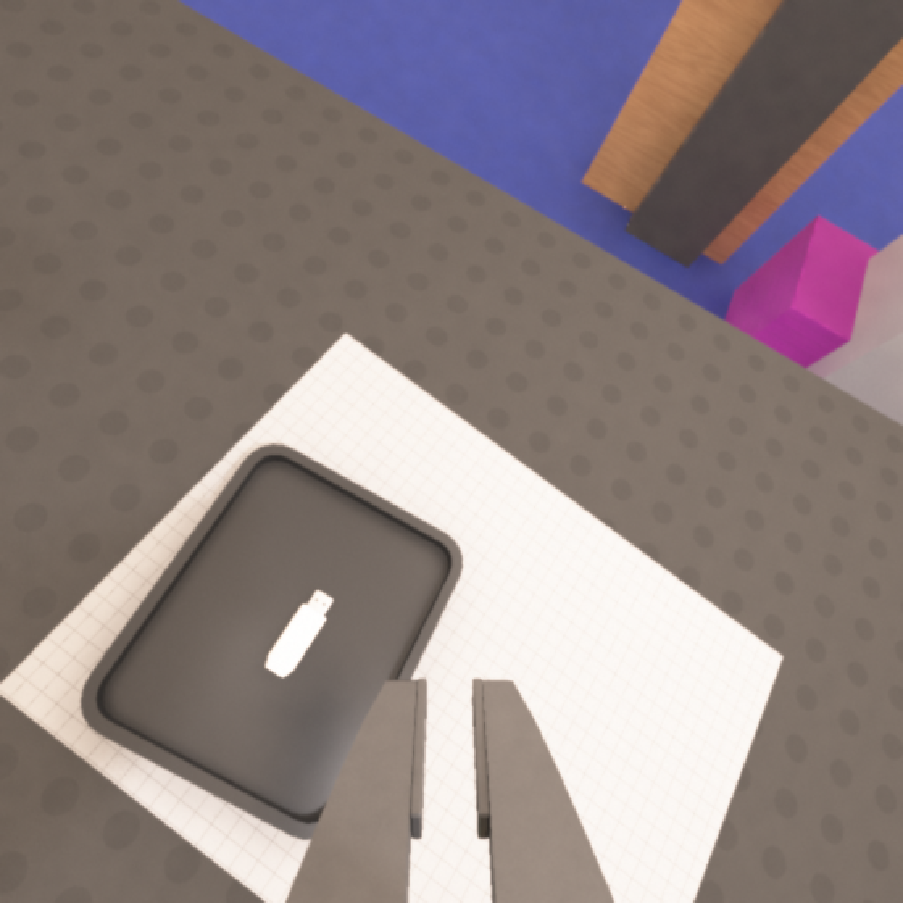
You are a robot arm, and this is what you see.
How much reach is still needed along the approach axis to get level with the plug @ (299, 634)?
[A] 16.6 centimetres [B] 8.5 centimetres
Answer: [A]
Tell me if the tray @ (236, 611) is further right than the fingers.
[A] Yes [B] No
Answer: [B]
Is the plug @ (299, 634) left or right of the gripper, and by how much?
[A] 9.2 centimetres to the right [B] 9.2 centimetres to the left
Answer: [B]
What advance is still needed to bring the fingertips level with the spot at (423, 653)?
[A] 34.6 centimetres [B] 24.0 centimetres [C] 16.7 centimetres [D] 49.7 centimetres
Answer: [C]
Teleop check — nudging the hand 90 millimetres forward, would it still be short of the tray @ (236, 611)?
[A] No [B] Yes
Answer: [B]
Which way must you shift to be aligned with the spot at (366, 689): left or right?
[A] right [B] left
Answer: [B]
